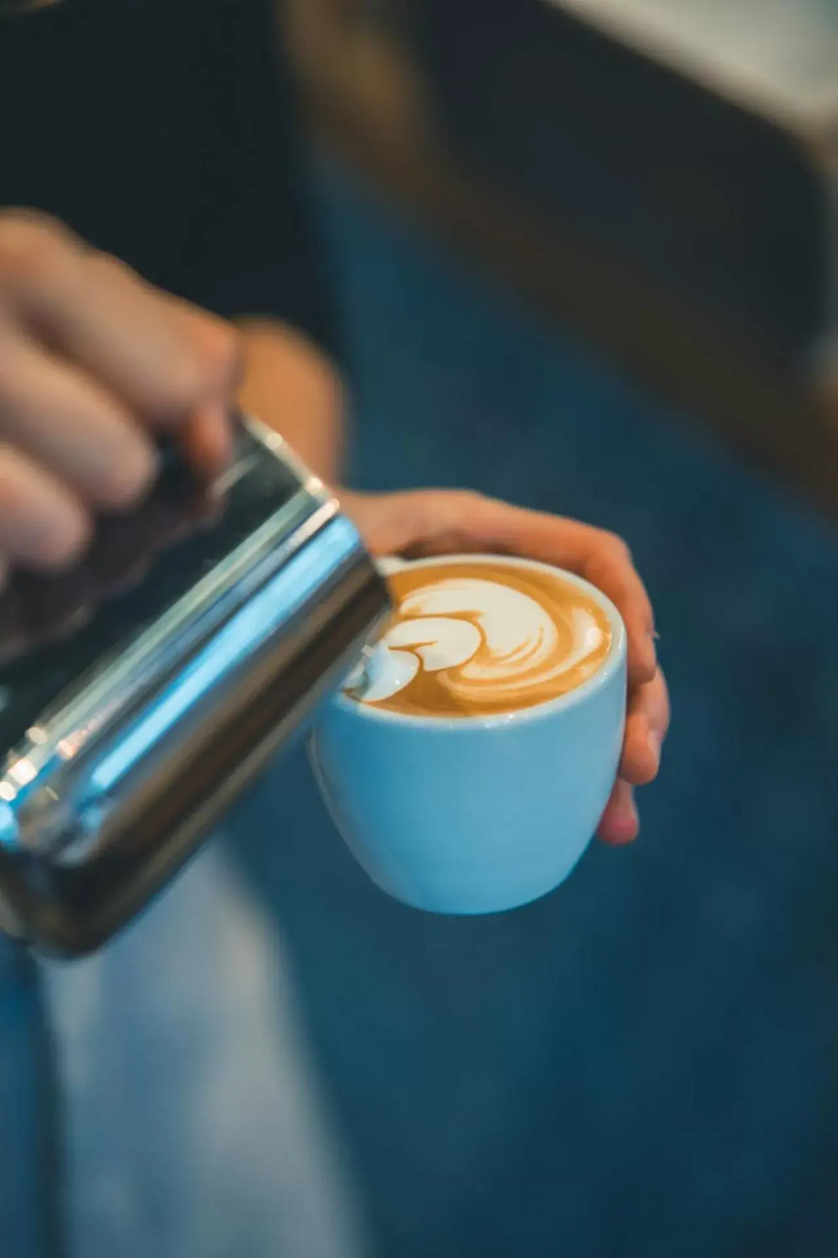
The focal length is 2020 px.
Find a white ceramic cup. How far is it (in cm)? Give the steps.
Location: (475, 784)
Opposite edges: (344, 839), (623, 719)
Apparent size = √((623 - 344)² + (839 - 719)²) = 304 px
Actual size ≈ 8.2 cm
Distance = focal length × actual size / apparent size = 2020 × 8.2 / 304 = 54.5 cm
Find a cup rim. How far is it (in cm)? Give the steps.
Location: (500, 716)
Opposite edges: (332, 701), (623, 623)
Apparent size = √((623 - 332)² + (701 - 623)²) = 301 px
Actual size ≈ 8.1 cm
Distance = focal length × actual size / apparent size = 2020 × 8.1 / 301 = 54.4 cm
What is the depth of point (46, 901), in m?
0.444
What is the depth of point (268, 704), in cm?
46.5
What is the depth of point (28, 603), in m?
0.451
